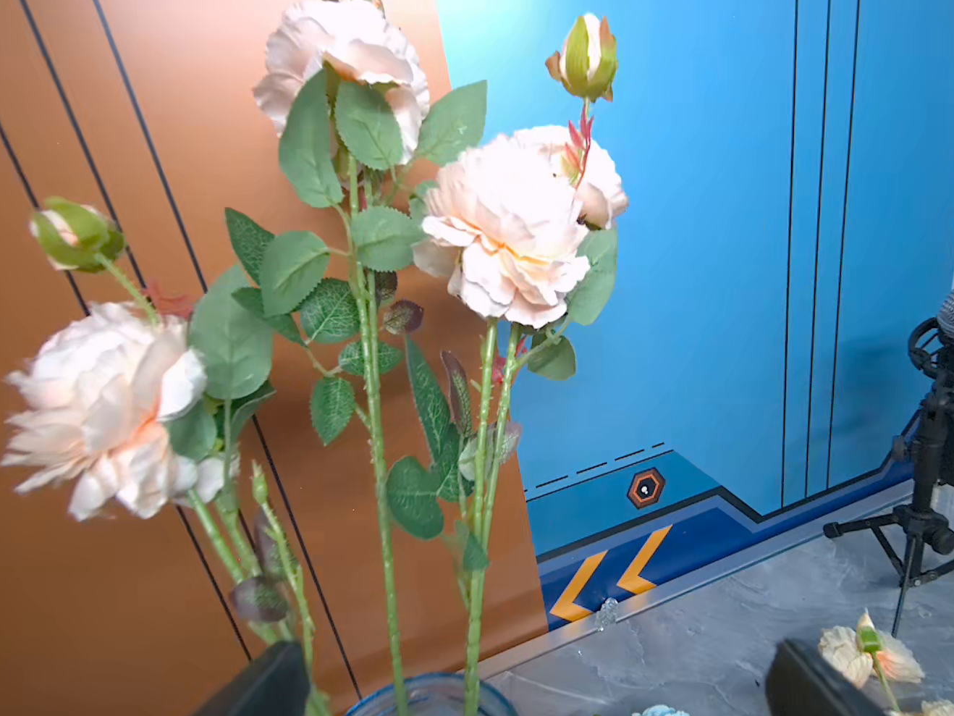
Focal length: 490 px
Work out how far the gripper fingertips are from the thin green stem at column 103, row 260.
around 25.7 centimetres
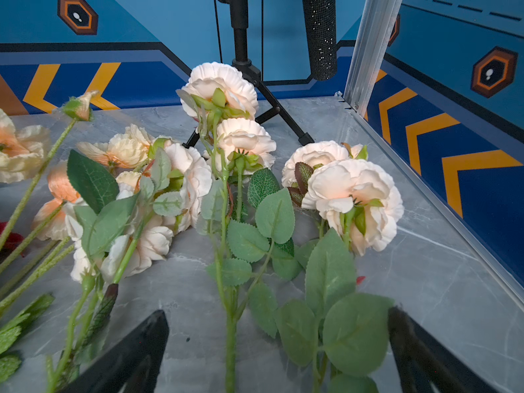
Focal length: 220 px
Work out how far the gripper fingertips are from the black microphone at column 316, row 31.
around 32.7 centimetres
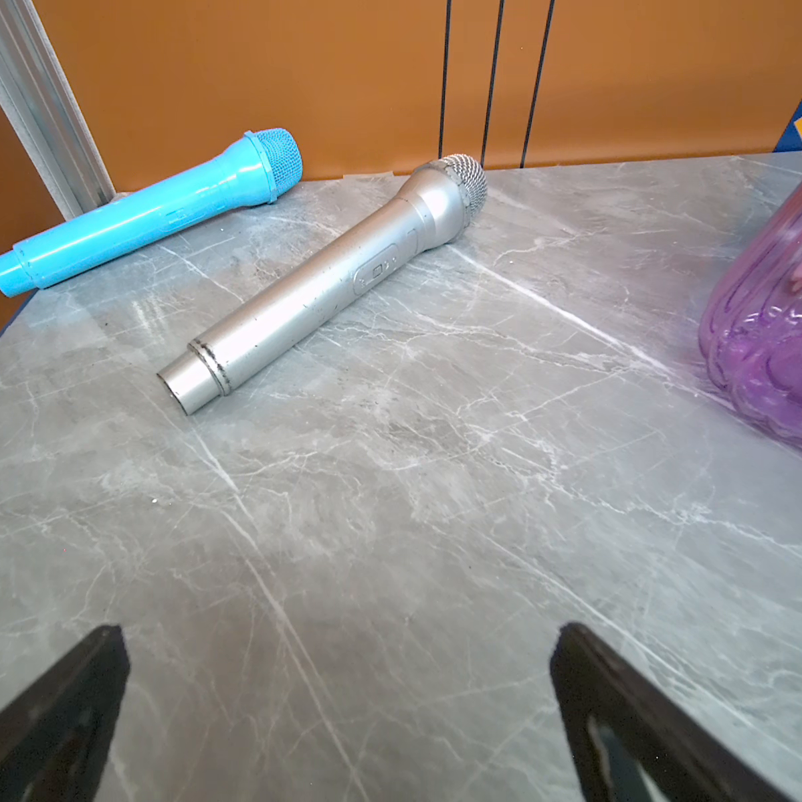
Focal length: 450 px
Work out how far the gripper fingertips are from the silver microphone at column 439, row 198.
around 24.9 centimetres
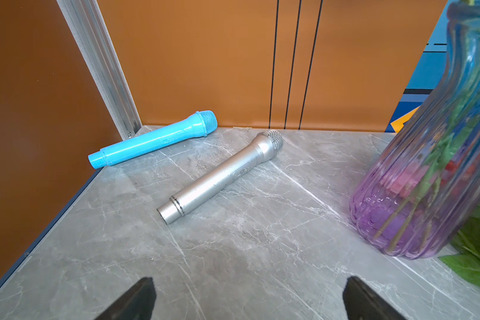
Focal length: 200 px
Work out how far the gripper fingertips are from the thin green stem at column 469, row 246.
around 28.4 centimetres
